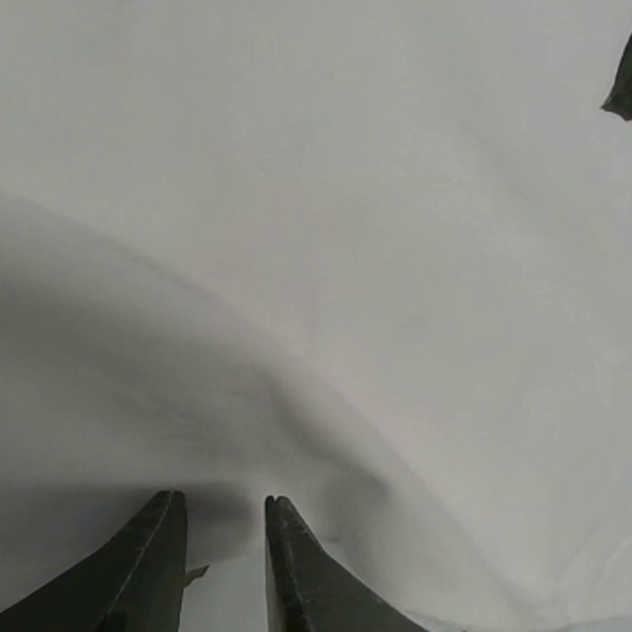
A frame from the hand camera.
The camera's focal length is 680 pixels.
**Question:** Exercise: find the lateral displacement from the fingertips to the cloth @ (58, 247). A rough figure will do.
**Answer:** left: 0.03 metres

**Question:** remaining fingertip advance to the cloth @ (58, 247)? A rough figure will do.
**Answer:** 0.03 metres

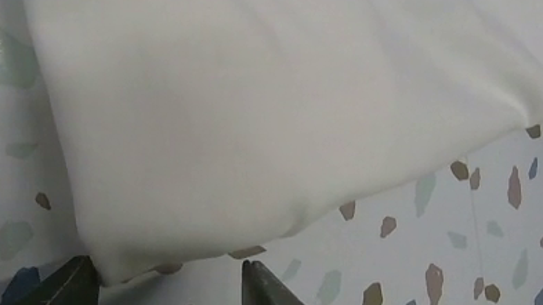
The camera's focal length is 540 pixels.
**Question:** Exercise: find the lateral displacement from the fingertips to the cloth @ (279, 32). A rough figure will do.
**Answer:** right: 0.03 metres

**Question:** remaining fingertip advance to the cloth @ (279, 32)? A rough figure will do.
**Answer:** 0.05 metres

